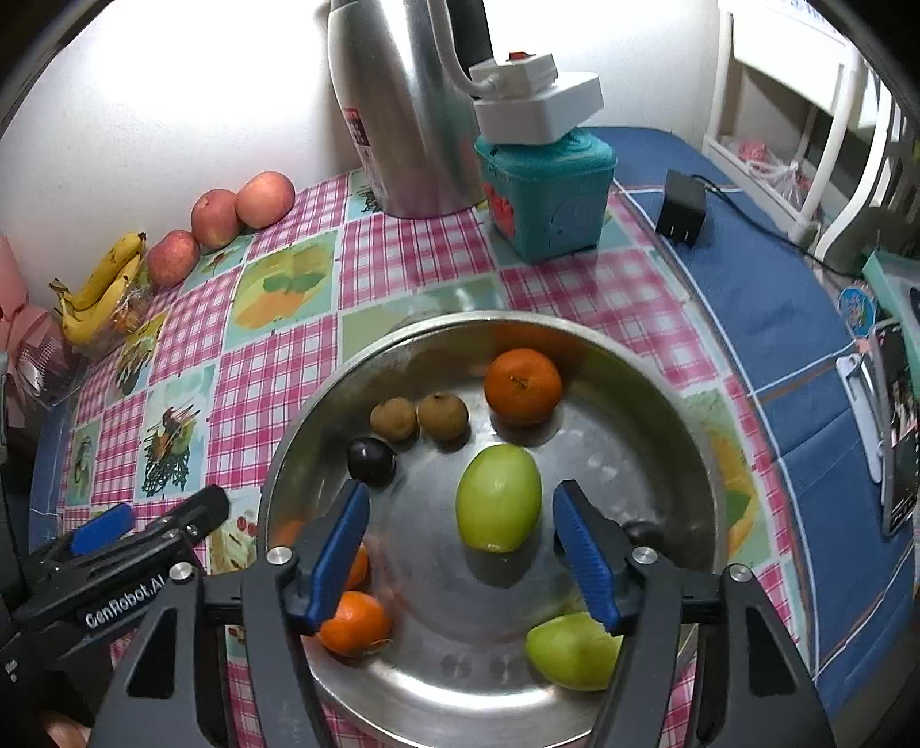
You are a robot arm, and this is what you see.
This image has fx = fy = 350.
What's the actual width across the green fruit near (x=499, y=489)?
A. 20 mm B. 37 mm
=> B
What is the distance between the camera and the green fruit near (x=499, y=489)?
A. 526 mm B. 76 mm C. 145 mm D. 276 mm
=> C
